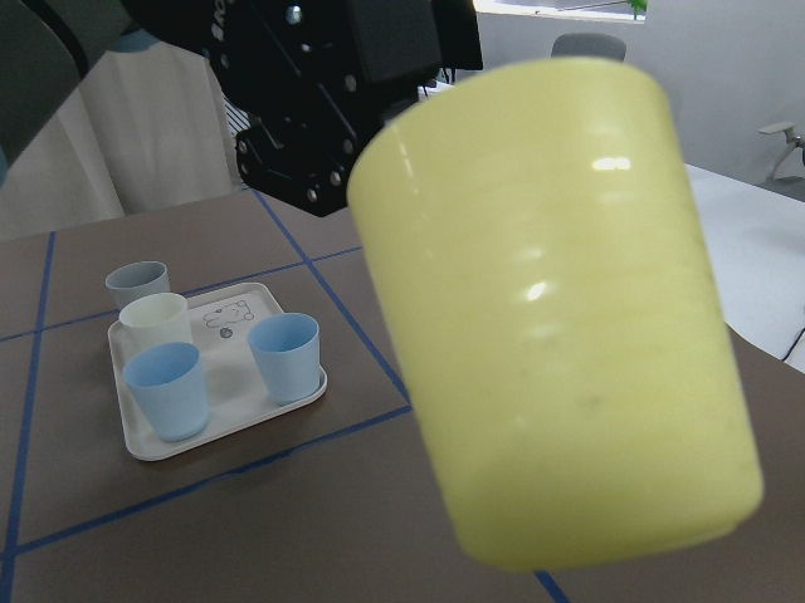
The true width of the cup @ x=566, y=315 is 7.9 centimetres.
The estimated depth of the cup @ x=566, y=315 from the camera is 12.4 centimetres.
